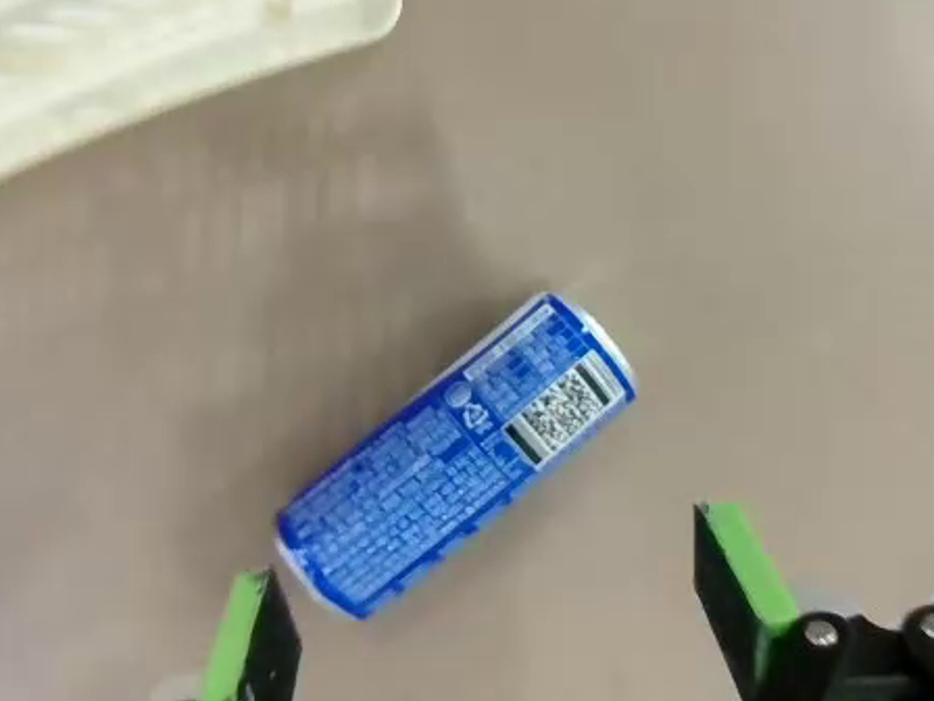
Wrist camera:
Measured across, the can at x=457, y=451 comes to 4.8 cm.
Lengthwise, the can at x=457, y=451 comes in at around 13.1 cm.
